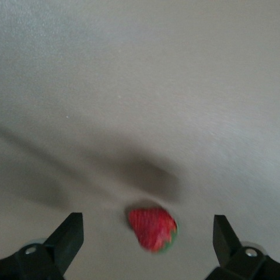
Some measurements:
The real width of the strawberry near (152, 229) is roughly three centimetres.
